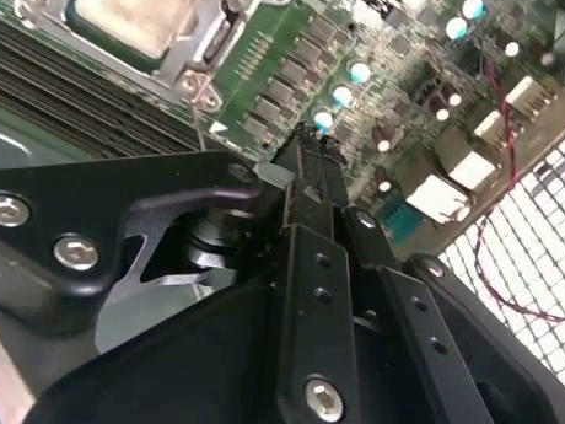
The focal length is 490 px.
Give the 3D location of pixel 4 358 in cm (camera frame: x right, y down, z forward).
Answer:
(-3.7, 1.9, 6.4)

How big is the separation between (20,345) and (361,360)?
52mm

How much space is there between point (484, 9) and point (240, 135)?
11.6cm

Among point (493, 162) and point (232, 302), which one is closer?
point (232, 302)

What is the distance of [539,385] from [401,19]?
0.441 ft

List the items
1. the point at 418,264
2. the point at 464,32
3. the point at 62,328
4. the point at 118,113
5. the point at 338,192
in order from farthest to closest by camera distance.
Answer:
the point at 118,113, the point at 464,32, the point at 338,192, the point at 418,264, the point at 62,328

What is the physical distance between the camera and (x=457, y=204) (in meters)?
0.21

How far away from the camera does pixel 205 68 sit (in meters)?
0.20

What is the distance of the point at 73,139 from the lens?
0.740ft

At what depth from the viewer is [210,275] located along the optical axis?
4.49 inches

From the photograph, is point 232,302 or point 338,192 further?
point 338,192

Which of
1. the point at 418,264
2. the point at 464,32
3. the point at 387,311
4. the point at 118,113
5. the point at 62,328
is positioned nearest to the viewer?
the point at 62,328

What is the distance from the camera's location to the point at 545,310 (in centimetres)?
16.0

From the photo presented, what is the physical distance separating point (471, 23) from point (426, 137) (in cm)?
5.3

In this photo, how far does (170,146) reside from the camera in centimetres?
22.6

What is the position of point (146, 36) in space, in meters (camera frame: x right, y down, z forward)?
(-0.054, -0.070, 0.191)

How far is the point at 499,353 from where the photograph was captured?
9.8 cm

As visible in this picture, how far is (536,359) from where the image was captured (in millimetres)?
100

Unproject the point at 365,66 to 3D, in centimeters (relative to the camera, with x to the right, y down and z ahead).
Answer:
(3.4, -5.9, 19.7)

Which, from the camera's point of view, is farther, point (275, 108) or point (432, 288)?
point (275, 108)

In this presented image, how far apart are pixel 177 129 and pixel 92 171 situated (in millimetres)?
140

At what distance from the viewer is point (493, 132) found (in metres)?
0.21
